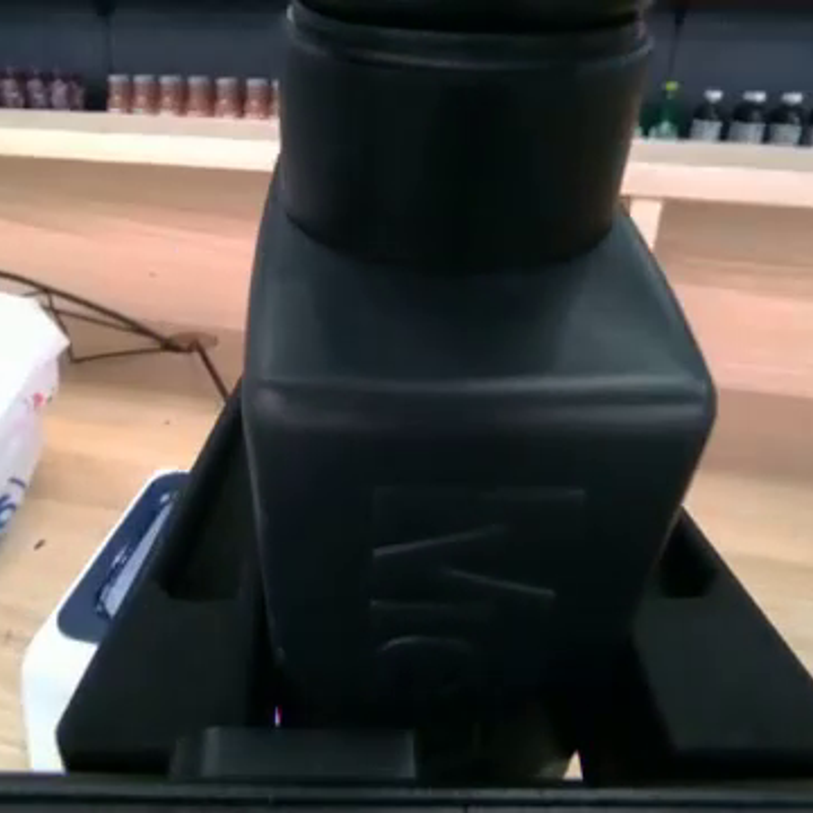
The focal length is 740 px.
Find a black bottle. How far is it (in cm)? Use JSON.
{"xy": [477, 394], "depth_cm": 5.6}
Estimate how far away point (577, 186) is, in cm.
6.2
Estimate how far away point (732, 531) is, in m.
0.39
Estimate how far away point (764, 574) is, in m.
0.36
